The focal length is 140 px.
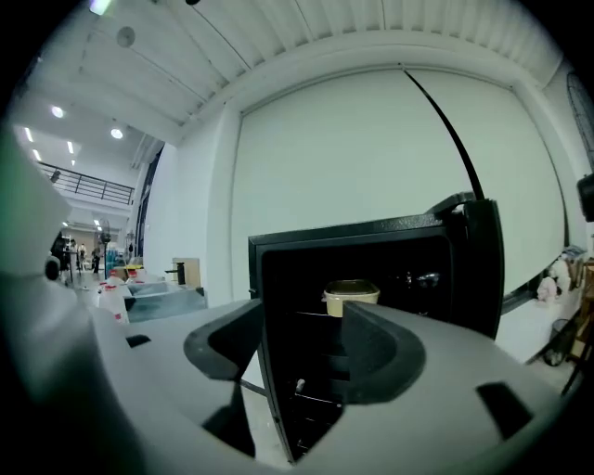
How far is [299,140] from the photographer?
0.935 m

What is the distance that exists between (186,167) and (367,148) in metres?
1.859

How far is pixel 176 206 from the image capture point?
1244 millimetres

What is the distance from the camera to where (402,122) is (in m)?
0.651

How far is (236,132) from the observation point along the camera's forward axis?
123.9cm

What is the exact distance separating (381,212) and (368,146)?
439mm

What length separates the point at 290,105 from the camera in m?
1.031

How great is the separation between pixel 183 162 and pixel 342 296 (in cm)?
218.0

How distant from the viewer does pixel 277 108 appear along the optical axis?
108.9cm

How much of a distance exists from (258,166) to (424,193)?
116.6 centimetres

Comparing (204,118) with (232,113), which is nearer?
(232,113)

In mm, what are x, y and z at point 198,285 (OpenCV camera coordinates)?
(-763, 381, 892)

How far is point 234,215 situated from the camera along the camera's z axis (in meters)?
1.099

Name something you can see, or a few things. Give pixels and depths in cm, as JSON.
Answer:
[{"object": "container", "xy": [352, 295], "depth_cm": 24.3}]

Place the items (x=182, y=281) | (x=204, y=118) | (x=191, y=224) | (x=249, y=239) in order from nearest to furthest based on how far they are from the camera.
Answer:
(x=249, y=239) < (x=182, y=281) < (x=191, y=224) < (x=204, y=118)

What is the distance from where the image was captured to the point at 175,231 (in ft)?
3.872

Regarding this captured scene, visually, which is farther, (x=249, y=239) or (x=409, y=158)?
(x=409, y=158)

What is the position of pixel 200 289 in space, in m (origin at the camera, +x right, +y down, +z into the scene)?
(-0.679, 0.377, 0.807)
